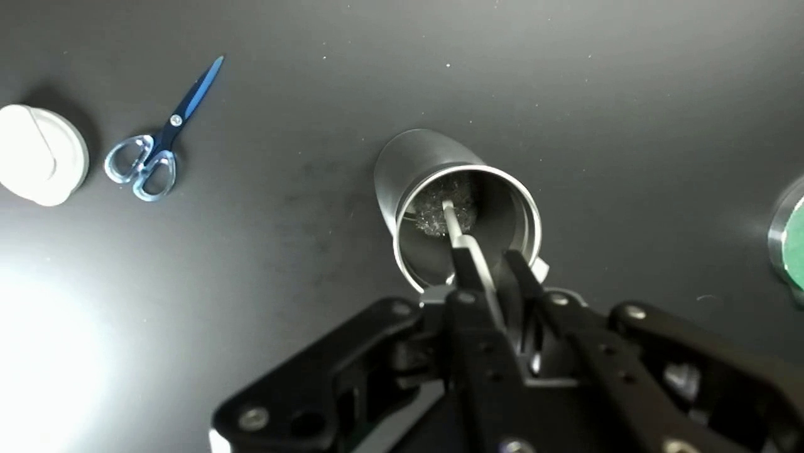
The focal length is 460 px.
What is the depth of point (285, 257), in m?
0.500
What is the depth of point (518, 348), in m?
0.141
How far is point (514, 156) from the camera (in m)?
0.488
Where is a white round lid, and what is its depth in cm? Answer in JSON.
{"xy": [43, 146], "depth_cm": 43.7}
